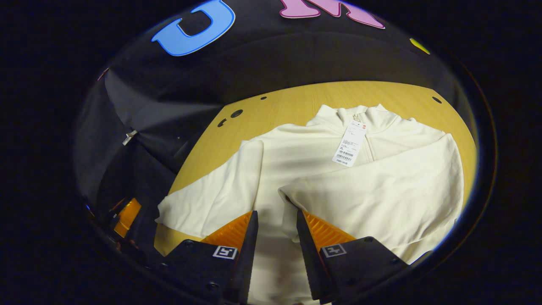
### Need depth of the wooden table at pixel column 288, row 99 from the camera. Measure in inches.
17.4 in

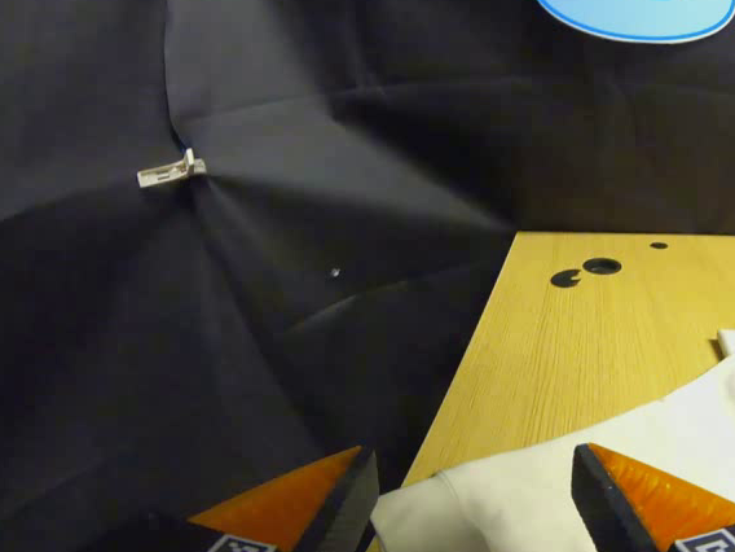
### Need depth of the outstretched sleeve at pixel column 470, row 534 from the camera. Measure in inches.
7.0 in

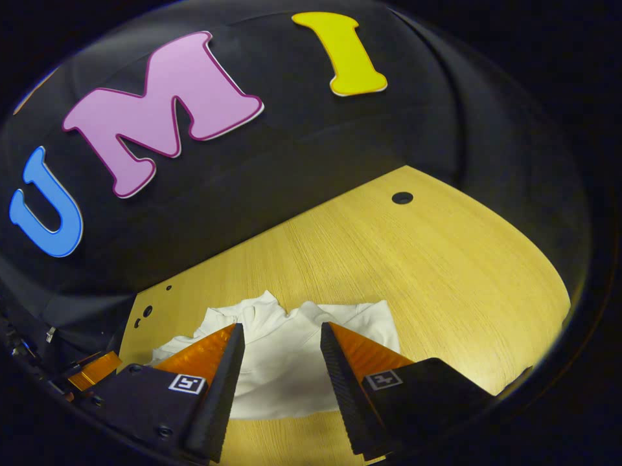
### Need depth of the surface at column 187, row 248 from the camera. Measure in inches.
19.9 in

